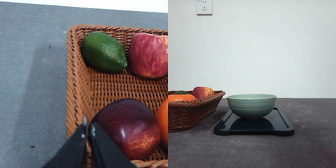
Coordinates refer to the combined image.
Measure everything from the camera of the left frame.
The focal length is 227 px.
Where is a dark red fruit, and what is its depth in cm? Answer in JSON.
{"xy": [129, 127], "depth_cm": 20.0}
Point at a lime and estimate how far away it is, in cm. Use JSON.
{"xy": [104, 51], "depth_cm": 35.0}
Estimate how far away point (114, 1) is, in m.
0.710
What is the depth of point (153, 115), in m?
0.220
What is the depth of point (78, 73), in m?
0.279
